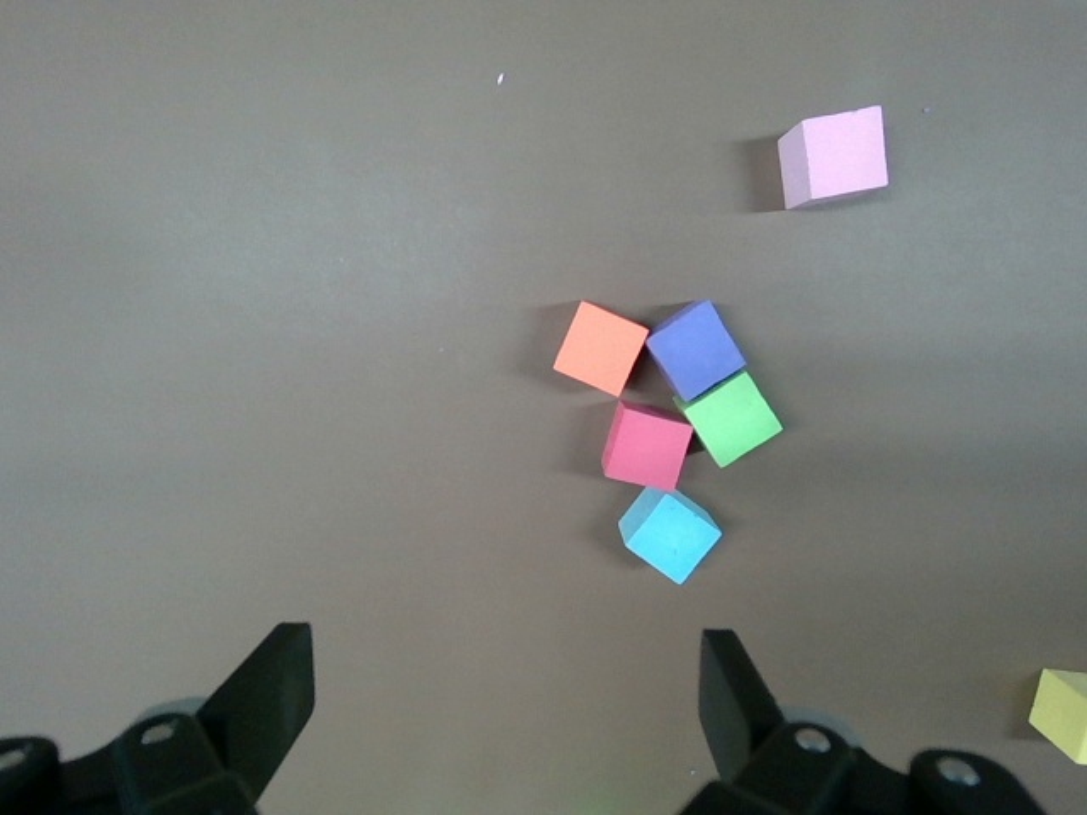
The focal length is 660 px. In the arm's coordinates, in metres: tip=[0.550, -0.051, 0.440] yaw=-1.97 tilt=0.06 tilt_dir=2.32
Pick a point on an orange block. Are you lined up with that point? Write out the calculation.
Orange block: at (602, 347)
Spot straight below the gripper: (550, 412)
Offset right in the picture ≈ 0.046 m
Offset up in the picture ≈ 0.062 m
Picture right, in the arm's axes = (cos(yaw), sin(yaw)) = (cos(-1.97), sin(-1.97)) = (-0.389, -0.921)
Picture up, in the arm's axes = (-sin(yaw), cos(yaw)) = (0.921, -0.389)
Move = offset right × picture right + offset up × picture up = 0.046 × (-0.389, -0.921) + 0.062 × (0.921, -0.389) = (0.039, -0.066) m
New position = tip + move = (0.550, -0.051) + (0.039, -0.066) = (0.589, -0.117) m
Distance to move = √(0.039² + (-0.066)²) = 0.077 m
Lined up (within 0.02 m)? 0.077 ≥ 0.02, so no
